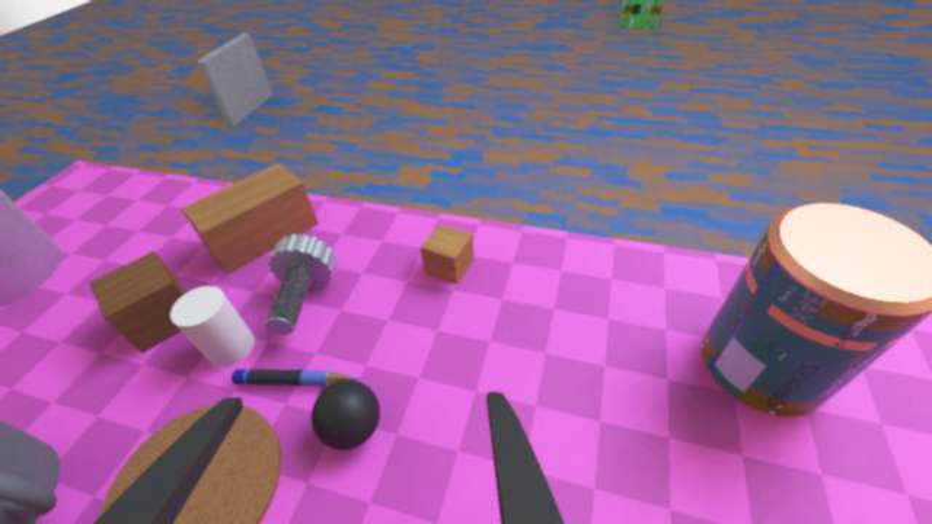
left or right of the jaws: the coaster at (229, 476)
Left
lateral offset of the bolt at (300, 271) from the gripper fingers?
Left by 7.7 centimetres
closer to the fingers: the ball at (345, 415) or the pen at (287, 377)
The ball
